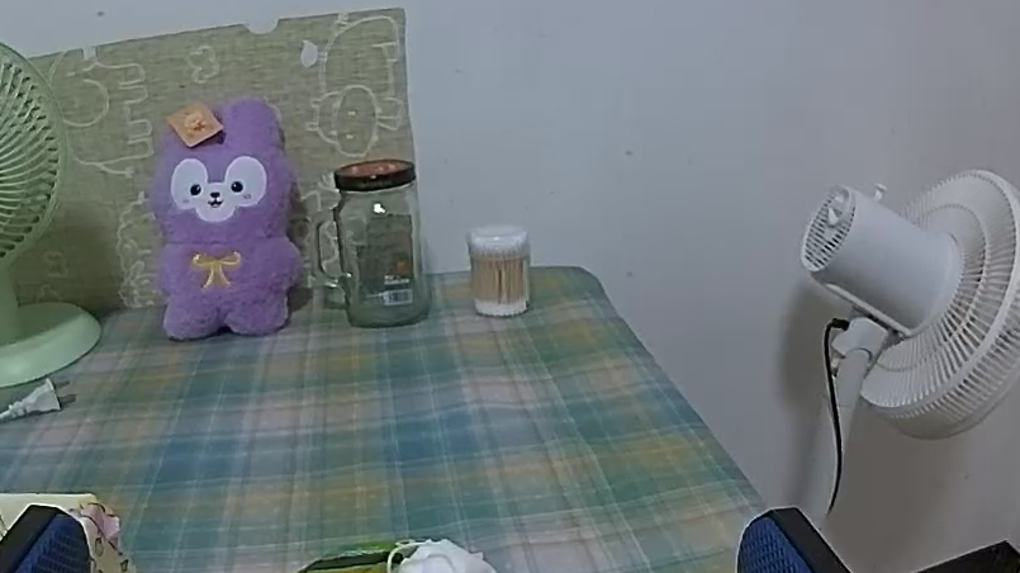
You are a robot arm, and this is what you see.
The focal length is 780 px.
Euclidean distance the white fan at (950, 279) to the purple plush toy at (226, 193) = 706 mm
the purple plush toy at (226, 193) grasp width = 120 mm
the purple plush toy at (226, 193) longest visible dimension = 183 mm
